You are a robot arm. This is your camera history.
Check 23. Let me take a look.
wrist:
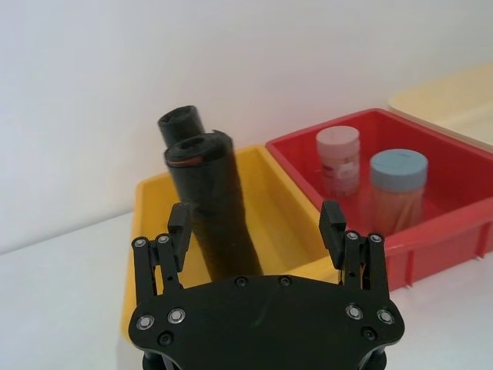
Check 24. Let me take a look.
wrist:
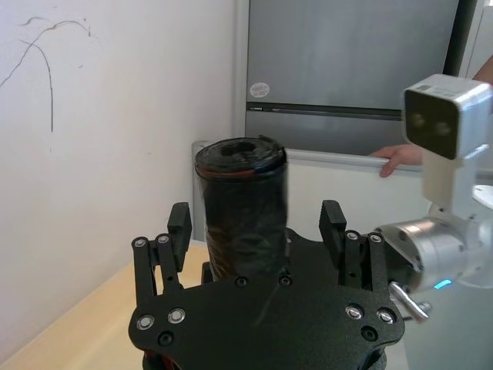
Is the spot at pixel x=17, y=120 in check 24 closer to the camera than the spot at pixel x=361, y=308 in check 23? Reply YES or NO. NO.
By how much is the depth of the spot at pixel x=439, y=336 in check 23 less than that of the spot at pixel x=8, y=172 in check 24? 5.0 inches.
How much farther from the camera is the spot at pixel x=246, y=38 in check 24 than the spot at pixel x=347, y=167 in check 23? 22.1 inches.
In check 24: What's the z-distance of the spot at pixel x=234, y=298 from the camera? 4.3 inches.
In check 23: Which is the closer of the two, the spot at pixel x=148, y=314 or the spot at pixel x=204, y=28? The spot at pixel x=148, y=314.
